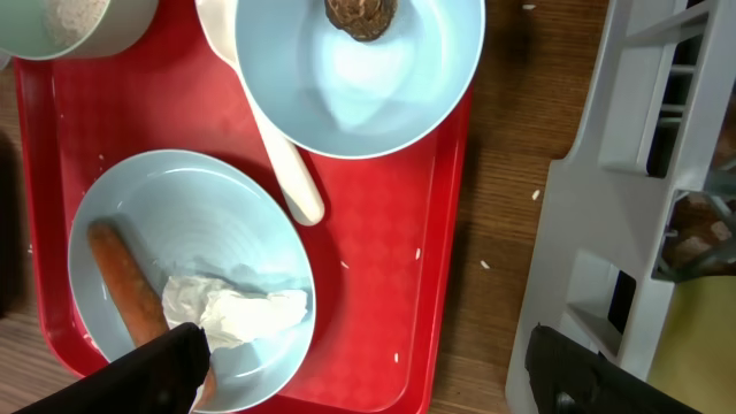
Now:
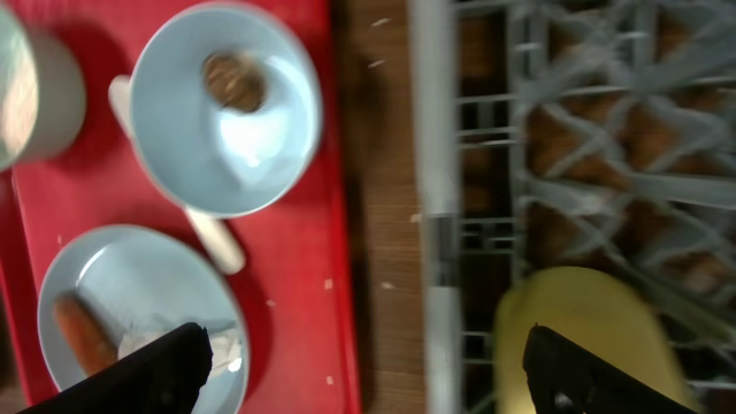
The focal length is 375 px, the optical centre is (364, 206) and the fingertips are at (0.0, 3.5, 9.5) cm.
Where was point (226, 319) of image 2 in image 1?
[287, 274]
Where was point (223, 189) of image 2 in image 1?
[317, 124]
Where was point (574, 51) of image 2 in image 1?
out of view
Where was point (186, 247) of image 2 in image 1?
[257, 187]
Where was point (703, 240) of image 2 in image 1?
out of view
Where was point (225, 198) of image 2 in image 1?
[319, 135]
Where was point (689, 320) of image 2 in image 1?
out of view
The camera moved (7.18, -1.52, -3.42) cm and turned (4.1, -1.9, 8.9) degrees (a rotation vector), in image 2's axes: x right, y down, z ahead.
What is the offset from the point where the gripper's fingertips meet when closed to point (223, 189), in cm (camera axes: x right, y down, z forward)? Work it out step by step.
Same point in image 1: (317, 124)
Lens distortion: small
Without the rotation = (317, 124) rotated by (-4.1, 1.9, -8.9) degrees = (320, 159)
Parallax in x = 320 - 223 = 97 px
Pixels from centre = 320 - 364 = -44 px
Depth = (focal length * move right - pixels from centre * move ahead) / parallax = (375 * 7.18 - (-44) * (-3.42)) / 97 = (2692.5 - 150.48) / 97 = 2542.02 / 97 = 26.2 cm
Right of the camera = (x - centre x) * depth / focal length = (223 - 364) * 26.2 / 375 = -9.9 cm
Down from the camera = (y - centre y) * depth / focal length = (189 - 206) * 26.2 / 375 = -1.2 cm
Offset = (right, down, depth) - fingertips = (-9.9, -1.2, 26.2) - (0.0, 3.5, 9.5) = (-9.9, -4.7, 16.7) cm
Between the fingers? no
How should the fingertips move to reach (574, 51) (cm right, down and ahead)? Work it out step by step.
Same point in image 1: out of view, so can't triangulate
Estimated depth ~ 20.0 cm
Right of the camera ~ 11.4 cm
Down from the camera ~ -8.4 cm
Offset = (right, down, depth) - fingertips = (11.4, -8.4, 20.0) - (0.0, 3.5, 9.5) = (11.4, -11.9, 10.5) cm
Between the fingers? no
